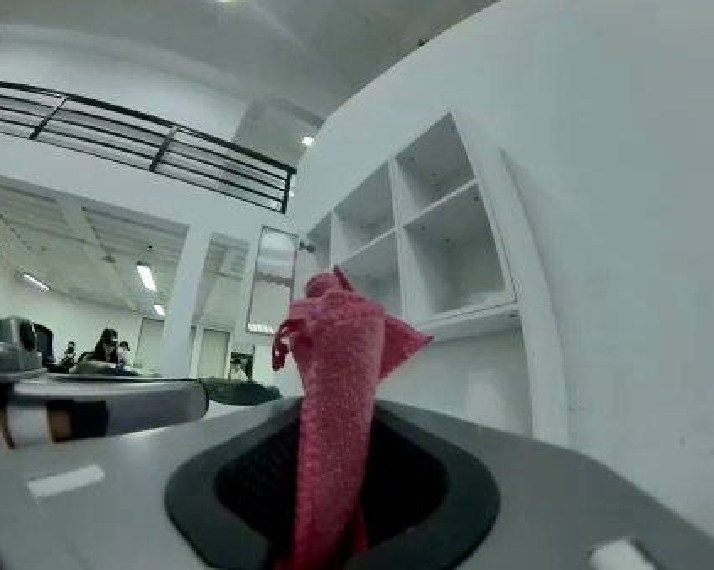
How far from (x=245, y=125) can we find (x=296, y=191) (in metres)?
2.144

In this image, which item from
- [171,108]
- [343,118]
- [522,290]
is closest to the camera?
[522,290]

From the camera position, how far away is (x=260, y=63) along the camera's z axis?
283.6cm

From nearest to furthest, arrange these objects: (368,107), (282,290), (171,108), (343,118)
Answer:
(282,290) → (368,107) → (343,118) → (171,108)

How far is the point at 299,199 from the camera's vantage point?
262.3cm

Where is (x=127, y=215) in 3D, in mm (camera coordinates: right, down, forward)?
(-2117, -631, 1792)

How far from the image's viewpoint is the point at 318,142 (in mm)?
2574

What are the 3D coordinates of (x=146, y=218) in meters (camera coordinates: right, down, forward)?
(-1.944, -0.603, 1.875)

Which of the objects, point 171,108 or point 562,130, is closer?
point 562,130

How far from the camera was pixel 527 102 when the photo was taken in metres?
0.701

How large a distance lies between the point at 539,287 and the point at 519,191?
359 mm

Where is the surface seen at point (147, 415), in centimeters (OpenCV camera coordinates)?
(-10.2, 6.6, 9.6)

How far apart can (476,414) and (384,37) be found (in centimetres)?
454.3

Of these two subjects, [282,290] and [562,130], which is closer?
[562,130]

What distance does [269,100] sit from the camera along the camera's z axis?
3.355 meters

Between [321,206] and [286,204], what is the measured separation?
112.4 centimetres

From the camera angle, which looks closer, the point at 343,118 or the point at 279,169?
the point at 343,118

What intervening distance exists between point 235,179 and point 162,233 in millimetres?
1120

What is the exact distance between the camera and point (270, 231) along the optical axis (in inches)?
49.55

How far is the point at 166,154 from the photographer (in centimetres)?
221.9

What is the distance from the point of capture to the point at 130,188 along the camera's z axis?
175.4 centimetres

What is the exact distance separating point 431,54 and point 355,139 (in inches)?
31.82

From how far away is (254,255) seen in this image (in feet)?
3.833
